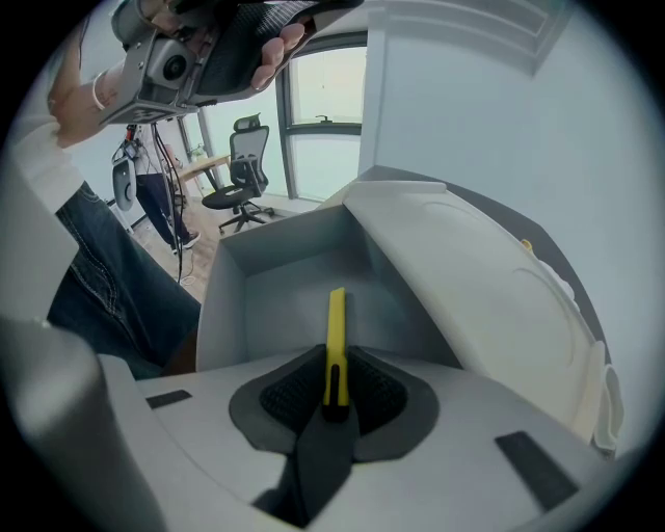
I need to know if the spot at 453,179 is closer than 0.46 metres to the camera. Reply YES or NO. NO
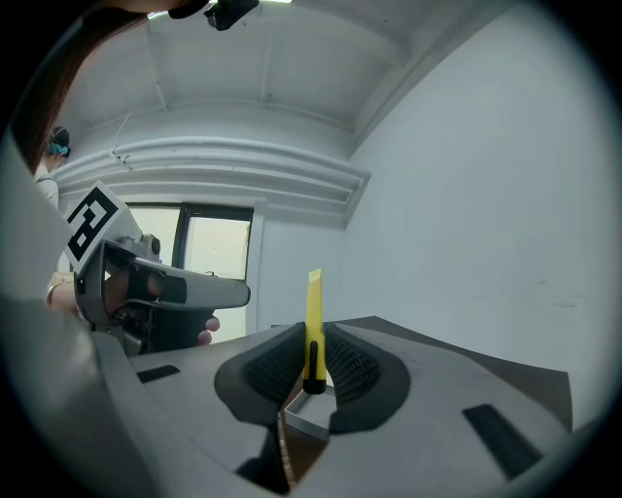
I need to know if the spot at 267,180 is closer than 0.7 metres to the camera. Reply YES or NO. NO
